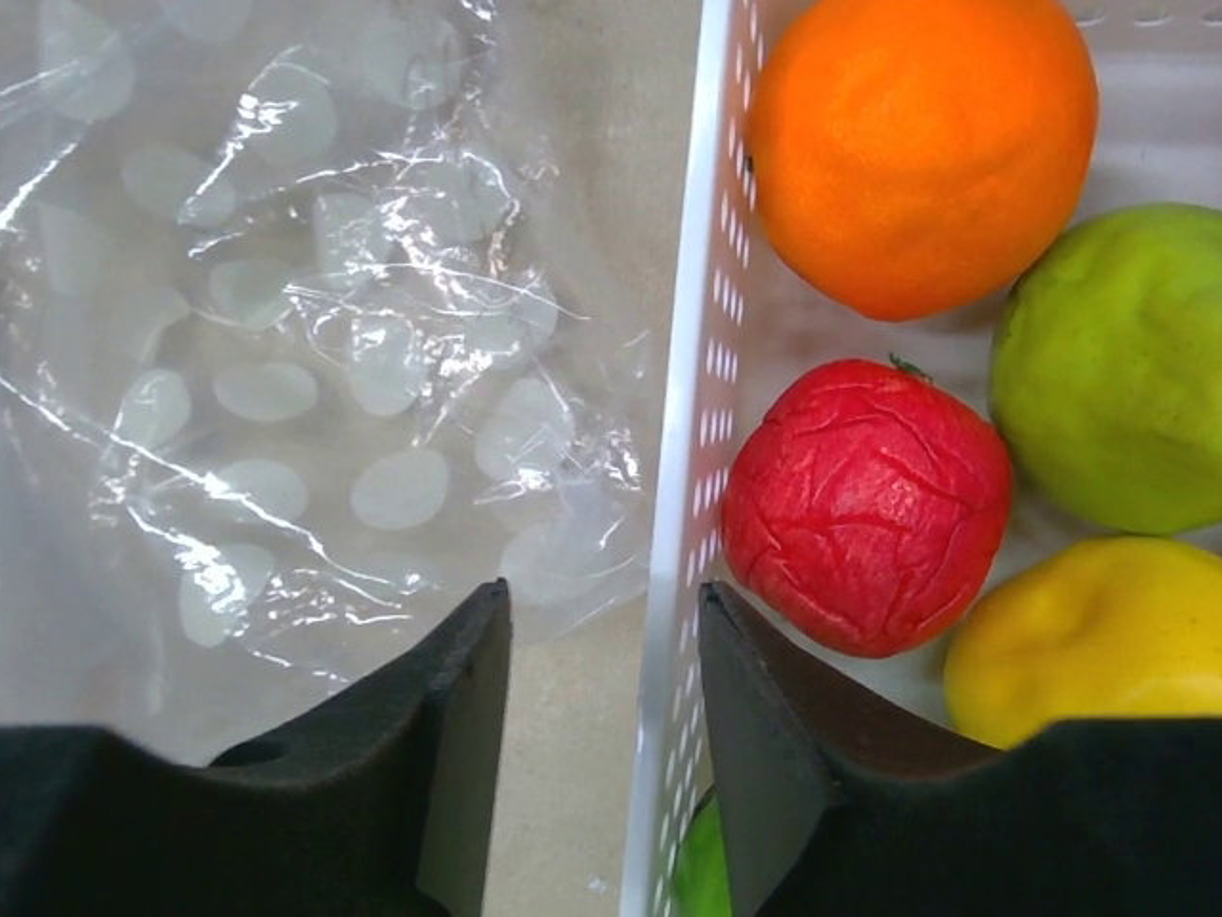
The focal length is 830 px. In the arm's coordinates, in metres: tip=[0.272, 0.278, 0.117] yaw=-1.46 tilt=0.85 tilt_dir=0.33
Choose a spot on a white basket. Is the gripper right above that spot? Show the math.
White basket: at (1215, 65)
Spot straight below the gripper: (689, 561)
Error right in the image ≈ 0.135 m
Error up in the image ≈ 0.130 m
Image right, in the arm's axes = (cos(yaw), sin(yaw)) = (cos(-1.46), sin(-1.46)) = (0.111, -0.994)
Image up, in the arm's axes = (-sin(yaw), cos(yaw)) = (0.994, 0.111)
Move = error right × image right + error up × image up = 0.135 × (0.111, -0.994) + 0.130 × (0.994, 0.111) = (0.144, -0.120) m
New position = tip + move = (0.272, 0.278) + (0.144, -0.120) = (0.416, 0.158) m
Distance to move = √(0.144² + (-0.120)²) = 0.187 m
Lined up (within 0.02 m)? 0.187 ≥ 0.02, so no
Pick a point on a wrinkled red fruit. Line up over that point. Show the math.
Wrinkled red fruit: at (865, 501)
Spot straight below the gripper: (689, 561)
Error right in the image ≈ 0.046 m
Error up in the image ≈ 0.020 m
Image right, in the arm's axes = (cos(yaw), sin(yaw)) = (cos(-1.46), sin(-1.46)) = (0.111, -0.994)
Image up, in the arm's axes = (-sin(yaw), cos(yaw)) = (0.994, 0.111)
Move = error right × image right + error up × image up = 0.046 × (0.111, -0.994) + 0.020 × (0.994, 0.111) = (0.025, -0.044) m
New position = tip + move = (0.272, 0.278) + (0.025, -0.044) = (0.297, 0.234) m
Distance to move = √(0.025² + (-0.044)²) = 0.051 m
Lined up before moving (within 0.02 m)? 0.051 ≥ 0.02, so no
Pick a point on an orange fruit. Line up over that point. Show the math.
Orange fruit: at (923, 100)
Spot straight below the gripper: (689, 561)
Error right in the image ≈ 0.056 m
Error up in the image ≈ 0.097 m
Image right, in the arm's axes = (cos(yaw), sin(yaw)) = (cos(-1.46), sin(-1.46)) = (0.111, -0.994)
Image up, in the arm's axes = (-sin(yaw), cos(yaw)) = (0.994, 0.111)
Move = error right × image right + error up × image up = 0.056 × (0.111, -0.994) + 0.097 × (0.994, 0.111) = (0.103, -0.045) m
New position = tip + move = (0.272, 0.278) + (0.103, -0.045) = (0.375, 0.233) m
Distance to move = √(0.103² + (-0.045)²) = 0.112 m
Lined up before moving (within 0.02 m)? 0.112 ≥ 0.02, so no
